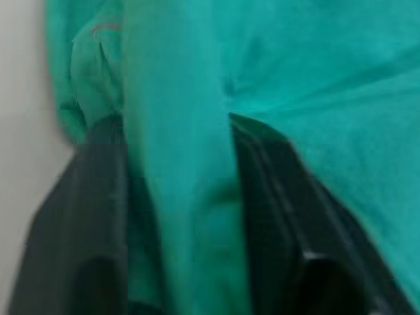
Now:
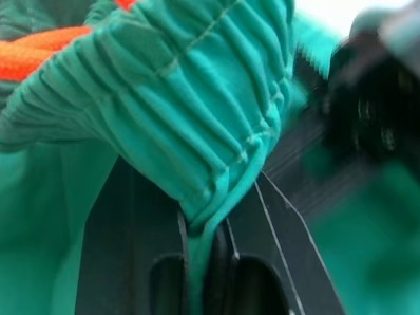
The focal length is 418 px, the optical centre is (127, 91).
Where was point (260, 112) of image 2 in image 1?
moved
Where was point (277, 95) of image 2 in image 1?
moved
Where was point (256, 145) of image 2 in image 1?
moved
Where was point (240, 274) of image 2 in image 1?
on the gripper
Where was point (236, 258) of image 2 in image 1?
on the gripper
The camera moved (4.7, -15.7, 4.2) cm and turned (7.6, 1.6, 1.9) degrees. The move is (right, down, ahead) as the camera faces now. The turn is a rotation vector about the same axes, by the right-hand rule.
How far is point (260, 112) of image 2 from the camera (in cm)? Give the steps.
Same point in image 1: it moved, so can't triangulate
Depth: about 6.3 cm
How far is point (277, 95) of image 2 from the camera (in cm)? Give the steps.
Same point in image 1: it moved, so can't triangulate
Depth: about 6.4 cm
